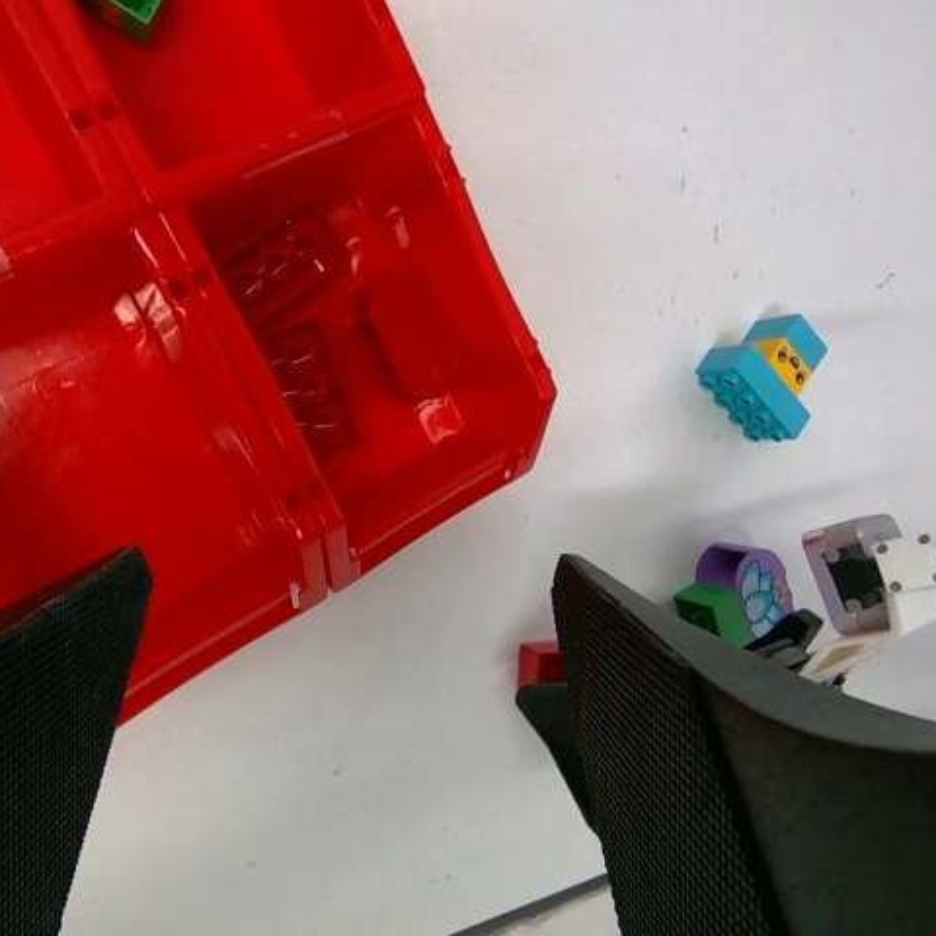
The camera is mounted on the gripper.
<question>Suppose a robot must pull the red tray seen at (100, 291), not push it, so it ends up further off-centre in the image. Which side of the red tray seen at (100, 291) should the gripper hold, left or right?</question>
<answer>Left.</answer>
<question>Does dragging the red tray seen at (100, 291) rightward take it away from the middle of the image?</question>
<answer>No.</answer>
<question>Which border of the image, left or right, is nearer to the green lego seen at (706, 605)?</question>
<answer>Right.</answer>
